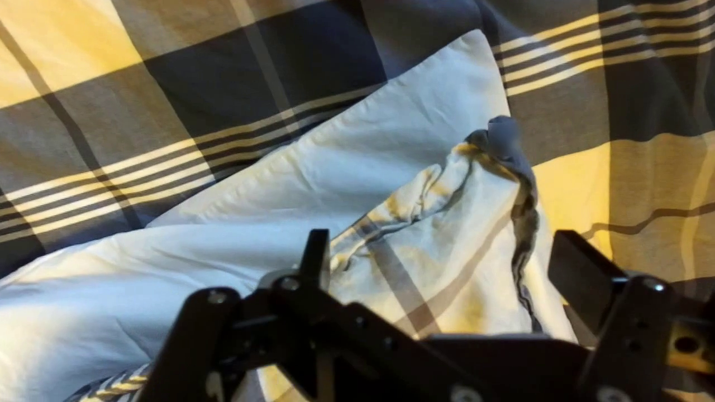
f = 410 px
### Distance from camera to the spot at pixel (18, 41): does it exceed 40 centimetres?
no

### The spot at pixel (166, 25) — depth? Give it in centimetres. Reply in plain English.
The distance from the camera to the spot at pixel (166, 25) is 27.2 centimetres.

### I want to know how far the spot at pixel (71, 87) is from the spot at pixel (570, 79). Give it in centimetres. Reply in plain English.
The real-world distance between the spot at pixel (71, 87) and the spot at pixel (570, 79) is approximately 35.6 centimetres.

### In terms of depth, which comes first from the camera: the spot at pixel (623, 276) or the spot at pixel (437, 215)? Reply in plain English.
Between the spot at pixel (623, 276) and the spot at pixel (437, 215), the one that comes first in depth is the spot at pixel (623, 276).

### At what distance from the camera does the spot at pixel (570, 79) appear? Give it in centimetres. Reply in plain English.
The depth at the spot at pixel (570, 79) is 29.8 centimetres.

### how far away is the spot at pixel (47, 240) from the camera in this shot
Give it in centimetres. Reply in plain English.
As far as I can tell, the spot at pixel (47, 240) is 34.1 centimetres from the camera.

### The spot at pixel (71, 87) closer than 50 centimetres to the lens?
yes

